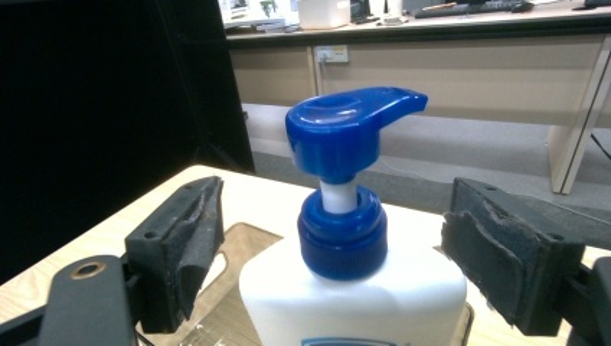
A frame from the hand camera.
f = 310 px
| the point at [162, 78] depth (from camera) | 1.376 metres. |
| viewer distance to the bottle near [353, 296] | 0.122 metres. |
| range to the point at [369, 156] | 0.101 metres. |
